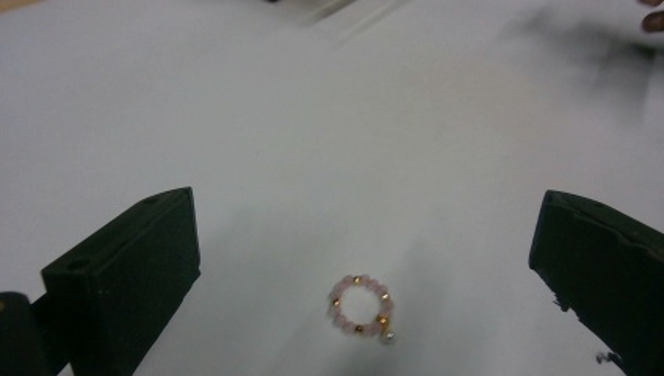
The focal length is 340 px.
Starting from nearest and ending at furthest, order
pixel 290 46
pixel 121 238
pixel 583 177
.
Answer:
1. pixel 121 238
2. pixel 583 177
3. pixel 290 46

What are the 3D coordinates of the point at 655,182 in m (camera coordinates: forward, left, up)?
(0.218, -0.209, 0.004)

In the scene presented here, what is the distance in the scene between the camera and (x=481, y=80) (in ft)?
0.90

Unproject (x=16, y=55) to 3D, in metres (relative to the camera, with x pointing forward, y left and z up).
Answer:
(0.240, 0.224, 0.094)

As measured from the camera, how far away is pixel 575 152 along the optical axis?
0.754 feet

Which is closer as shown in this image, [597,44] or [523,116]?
[523,116]

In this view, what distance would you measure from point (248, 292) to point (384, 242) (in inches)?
2.77

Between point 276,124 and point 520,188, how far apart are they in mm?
157

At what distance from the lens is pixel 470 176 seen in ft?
0.68

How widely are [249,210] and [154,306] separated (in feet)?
0.35

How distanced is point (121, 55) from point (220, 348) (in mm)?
230

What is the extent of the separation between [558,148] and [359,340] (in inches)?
7.57

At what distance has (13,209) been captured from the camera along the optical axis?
166 mm

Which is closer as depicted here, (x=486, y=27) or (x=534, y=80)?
(x=534, y=80)

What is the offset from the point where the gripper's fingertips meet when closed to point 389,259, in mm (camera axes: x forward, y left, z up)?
(54, -18, -27)

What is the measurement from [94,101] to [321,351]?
210 mm

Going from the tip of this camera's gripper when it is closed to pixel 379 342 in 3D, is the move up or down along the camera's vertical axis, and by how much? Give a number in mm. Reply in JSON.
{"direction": "down", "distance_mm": 58}

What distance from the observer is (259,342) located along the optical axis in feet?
0.46

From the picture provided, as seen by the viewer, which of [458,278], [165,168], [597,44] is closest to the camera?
[458,278]

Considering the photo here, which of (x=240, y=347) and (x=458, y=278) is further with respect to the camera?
(x=458, y=278)

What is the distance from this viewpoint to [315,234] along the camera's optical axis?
6.80 inches

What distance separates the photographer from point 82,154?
19.1 centimetres

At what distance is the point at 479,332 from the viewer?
0.15 meters

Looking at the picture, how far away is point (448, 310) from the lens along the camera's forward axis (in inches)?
6.06

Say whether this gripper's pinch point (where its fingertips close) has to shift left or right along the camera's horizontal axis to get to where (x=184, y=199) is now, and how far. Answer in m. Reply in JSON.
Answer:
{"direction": "left", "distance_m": 0.046}

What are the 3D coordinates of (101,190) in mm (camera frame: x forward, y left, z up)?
(177, 122, -1)

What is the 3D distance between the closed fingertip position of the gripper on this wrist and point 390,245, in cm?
6.6
